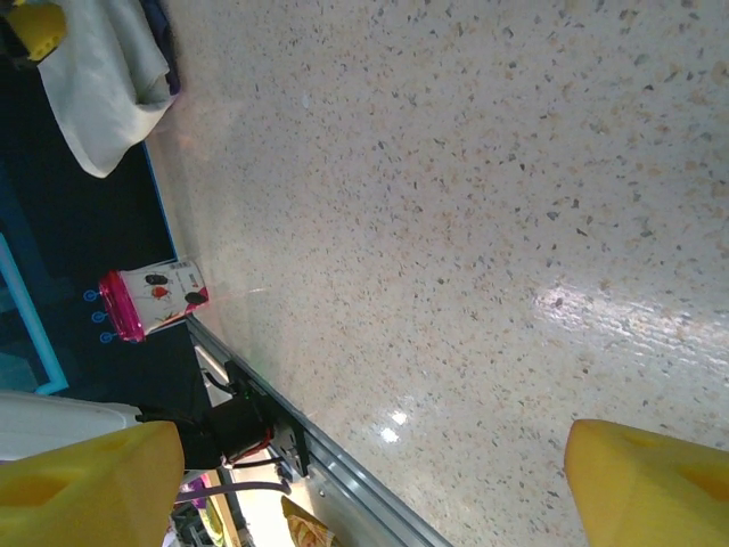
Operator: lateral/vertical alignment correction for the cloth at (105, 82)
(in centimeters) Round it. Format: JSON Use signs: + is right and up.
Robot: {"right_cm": -24, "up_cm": 5}
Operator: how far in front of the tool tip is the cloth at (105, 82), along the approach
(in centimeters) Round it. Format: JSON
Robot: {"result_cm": 37}
